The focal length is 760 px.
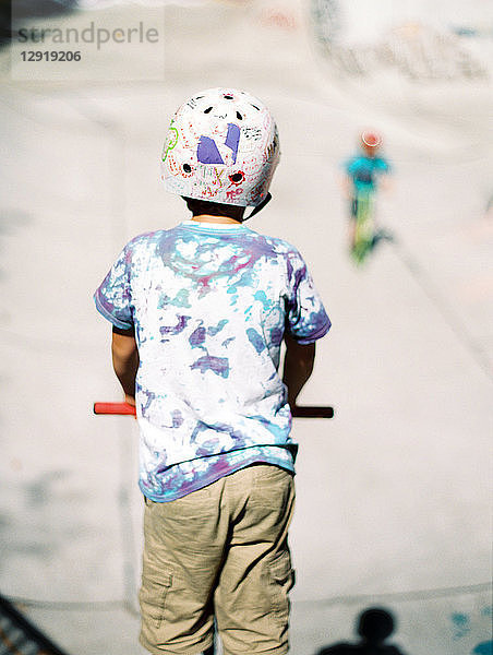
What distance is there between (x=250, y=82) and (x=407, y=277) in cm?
569

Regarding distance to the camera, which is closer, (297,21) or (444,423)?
(444,423)

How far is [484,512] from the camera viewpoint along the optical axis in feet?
11.8

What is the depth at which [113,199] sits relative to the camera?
7.18m

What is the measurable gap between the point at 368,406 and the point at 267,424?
2.75 meters

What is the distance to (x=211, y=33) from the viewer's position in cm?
1167

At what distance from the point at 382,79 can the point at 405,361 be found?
25.2ft

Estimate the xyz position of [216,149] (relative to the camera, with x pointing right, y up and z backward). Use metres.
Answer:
(-0.07, 0.40, -1.70)

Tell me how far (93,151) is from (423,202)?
3546mm

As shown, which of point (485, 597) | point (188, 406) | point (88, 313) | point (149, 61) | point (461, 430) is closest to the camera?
point (188, 406)

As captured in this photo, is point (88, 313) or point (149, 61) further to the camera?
point (149, 61)

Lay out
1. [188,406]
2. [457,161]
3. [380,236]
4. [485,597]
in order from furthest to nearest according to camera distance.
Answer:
[457,161]
[380,236]
[485,597]
[188,406]

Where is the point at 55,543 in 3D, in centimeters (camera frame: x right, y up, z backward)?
(-83, -94, -330)

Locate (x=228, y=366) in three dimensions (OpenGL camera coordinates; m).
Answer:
(-0.04, -0.09, -1.68)

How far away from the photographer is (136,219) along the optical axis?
6.70 m

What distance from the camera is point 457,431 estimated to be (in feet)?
13.9

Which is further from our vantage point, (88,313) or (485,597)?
(88,313)

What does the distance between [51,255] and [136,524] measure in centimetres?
308

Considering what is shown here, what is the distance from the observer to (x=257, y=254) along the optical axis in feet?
5.56

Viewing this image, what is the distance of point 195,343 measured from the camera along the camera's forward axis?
65.8 inches

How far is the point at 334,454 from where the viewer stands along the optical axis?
3.99m

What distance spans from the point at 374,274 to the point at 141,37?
7068 millimetres

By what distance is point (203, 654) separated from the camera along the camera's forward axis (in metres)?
2.06
